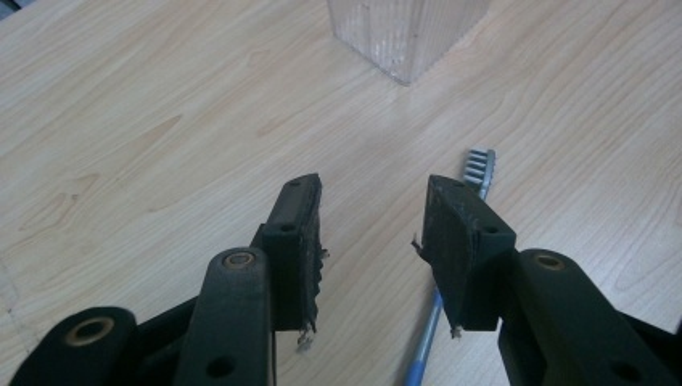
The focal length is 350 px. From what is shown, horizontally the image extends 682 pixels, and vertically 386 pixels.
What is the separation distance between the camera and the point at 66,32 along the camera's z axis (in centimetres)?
29.8

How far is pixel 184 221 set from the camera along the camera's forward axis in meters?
0.232

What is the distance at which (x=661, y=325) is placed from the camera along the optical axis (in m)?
0.191

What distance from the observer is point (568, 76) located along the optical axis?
25.0cm

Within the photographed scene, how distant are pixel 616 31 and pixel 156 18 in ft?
1.210

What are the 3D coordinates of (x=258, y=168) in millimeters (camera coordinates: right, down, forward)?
(-57, -18, 241)

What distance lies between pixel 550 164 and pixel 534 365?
0.660 feet

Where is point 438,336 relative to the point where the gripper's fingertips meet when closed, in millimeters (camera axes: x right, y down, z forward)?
(46, 74, 84)

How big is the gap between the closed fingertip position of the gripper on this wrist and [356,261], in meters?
0.107

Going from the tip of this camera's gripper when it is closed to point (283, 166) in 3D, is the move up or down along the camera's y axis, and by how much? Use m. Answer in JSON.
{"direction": "up", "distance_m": 0.026}

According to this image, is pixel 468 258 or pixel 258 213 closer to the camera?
pixel 468 258

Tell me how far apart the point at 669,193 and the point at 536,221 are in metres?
0.085

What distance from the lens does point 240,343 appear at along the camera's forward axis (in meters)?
0.052

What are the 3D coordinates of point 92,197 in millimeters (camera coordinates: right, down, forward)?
(-175, 3, 243)

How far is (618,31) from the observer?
262 millimetres

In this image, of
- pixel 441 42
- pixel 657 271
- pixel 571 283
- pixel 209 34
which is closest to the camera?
pixel 571 283

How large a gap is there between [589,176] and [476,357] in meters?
0.136

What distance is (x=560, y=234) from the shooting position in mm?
211

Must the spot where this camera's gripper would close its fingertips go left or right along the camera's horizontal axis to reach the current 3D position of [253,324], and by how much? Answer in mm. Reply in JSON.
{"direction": "left", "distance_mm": 24}

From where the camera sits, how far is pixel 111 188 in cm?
24.4

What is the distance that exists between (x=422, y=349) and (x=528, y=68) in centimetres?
21.0

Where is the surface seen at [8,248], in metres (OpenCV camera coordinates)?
(-0.224, 0.037, 0.234)

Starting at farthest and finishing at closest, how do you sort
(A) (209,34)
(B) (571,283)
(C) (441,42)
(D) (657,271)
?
1. (A) (209,34)
2. (C) (441,42)
3. (D) (657,271)
4. (B) (571,283)

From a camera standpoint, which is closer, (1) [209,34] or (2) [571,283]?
(2) [571,283]

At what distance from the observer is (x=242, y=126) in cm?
25.4

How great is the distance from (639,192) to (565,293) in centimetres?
21.6

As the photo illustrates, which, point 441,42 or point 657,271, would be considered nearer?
point 657,271
